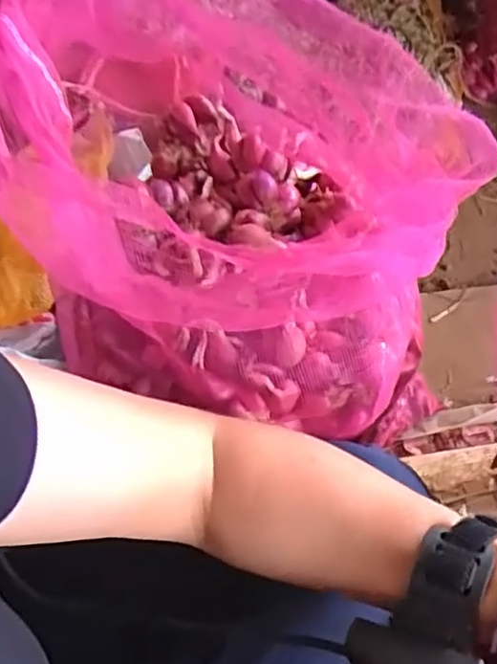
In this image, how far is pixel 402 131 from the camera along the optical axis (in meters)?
0.422

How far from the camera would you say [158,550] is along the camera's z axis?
1.229 ft

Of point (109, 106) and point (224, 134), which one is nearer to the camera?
point (224, 134)

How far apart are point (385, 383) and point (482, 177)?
0.530 feet

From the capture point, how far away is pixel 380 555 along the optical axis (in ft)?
0.972

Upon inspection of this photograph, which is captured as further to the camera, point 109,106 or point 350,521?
point 109,106

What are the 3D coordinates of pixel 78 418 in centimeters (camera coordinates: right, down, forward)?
(-7.7, 4.4, 31.3)

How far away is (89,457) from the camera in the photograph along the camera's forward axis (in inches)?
12.37

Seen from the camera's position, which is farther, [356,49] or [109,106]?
[109,106]

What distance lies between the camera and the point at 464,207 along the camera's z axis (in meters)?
1.090

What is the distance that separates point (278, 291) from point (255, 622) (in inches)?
7.68

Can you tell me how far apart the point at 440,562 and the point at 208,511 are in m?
0.130

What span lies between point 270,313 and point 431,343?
0.585 m

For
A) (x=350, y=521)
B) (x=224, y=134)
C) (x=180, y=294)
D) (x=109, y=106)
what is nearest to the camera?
(x=350, y=521)

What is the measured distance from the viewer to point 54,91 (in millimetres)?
477

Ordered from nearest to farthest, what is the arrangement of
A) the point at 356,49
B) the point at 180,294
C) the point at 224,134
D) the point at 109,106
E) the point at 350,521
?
1. the point at 350,521
2. the point at 180,294
3. the point at 356,49
4. the point at 224,134
5. the point at 109,106

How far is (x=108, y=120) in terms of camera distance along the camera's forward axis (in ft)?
3.272

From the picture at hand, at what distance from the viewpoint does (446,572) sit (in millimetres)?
273

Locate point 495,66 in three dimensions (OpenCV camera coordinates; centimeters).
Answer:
(46.0, -47.9, 115.1)

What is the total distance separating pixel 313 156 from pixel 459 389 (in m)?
0.478

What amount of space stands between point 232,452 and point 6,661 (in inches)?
5.55

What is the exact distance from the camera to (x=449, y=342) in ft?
3.022

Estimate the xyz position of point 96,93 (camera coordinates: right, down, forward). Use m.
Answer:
(-0.204, -0.331, 1.004)
